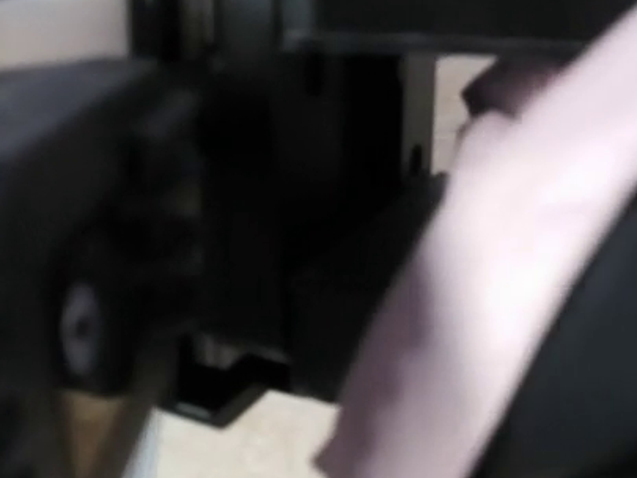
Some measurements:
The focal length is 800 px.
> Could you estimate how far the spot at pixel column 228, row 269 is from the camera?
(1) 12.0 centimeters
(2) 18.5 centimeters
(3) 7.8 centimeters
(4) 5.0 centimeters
(1) 12.0 centimeters
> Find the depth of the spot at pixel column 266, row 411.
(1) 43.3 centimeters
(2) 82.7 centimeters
(1) 43.3 centimeters
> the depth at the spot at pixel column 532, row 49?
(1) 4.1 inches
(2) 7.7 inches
(1) 4.1 inches
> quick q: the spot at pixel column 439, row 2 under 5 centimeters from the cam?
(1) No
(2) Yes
(1) No
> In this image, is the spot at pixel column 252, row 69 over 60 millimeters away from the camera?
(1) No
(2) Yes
(2) Yes
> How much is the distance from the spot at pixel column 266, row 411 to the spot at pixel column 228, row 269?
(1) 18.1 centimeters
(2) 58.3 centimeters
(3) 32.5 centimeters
(3) 32.5 centimeters
